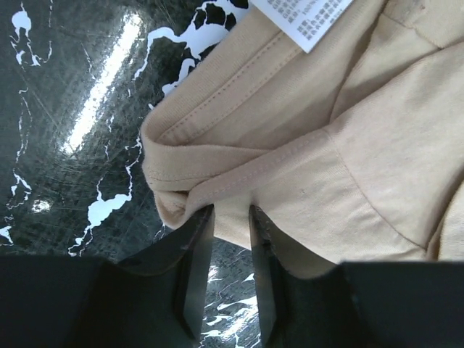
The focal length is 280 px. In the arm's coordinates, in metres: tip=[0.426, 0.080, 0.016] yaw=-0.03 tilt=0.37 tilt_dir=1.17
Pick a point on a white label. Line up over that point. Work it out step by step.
White label: at (305, 19)
Going straight down, the gripper lands at: (229, 213)
Gap right in the image ≈ 0.026 m
Gap up in the image ≈ 0.090 m
Image right, in the arm's axes = (cos(yaw), sin(yaw)) = (cos(-0.03), sin(-0.03)) = (1.000, -0.030)
Image up, in the arm's axes = (-sin(yaw), cos(yaw)) = (0.030, 1.000)
Move = gap right * image right + gap up * image up = 0.026 * (1.000, -0.030) + 0.090 * (0.030, 1.000) = (0.029, 0.089) m
Target = tip + move = (0.426, 0.080) + (0.029, 0.089) = (0.455, 0.169) m
Length of the move = sqrt(0.029^2 + 0.089^2) = 0.094 m
Lined up before the move (within 0.02 m)? 0.094 >= 0.02, so no
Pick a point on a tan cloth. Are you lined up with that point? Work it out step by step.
Tan cloth: at (338, 138)
Going straight down, the gripper lands at: (229, 213)
Gap right in the image ≈ 0.049 m
Gap up in the image ≈ 0.043 m
Image right, in the arm's axes = (cos(yaw), sin(yaw)) = (cos(-0.03), sin(-0.03)) = (1.000, -0.030)
Image up, in the arm's axes = (-sin(yaw), cos(yaw)) = (0.030, 1.000)
Move = gap right * image right + gap up * image up = 0.049 * (1.000, -0.030) + 0.043 * (0.030, 1.000) = (0.050, 0.042) m
Target = tip + move = (0.426, 0.080) + (0.050, 0.042) = (0.476, 0.122) m
Length of the move = sqrt(0.050^2 + 0.042^2) = 0.065 m
Lined up (within 0.02 m)? 0.065 >= 0.02, so no
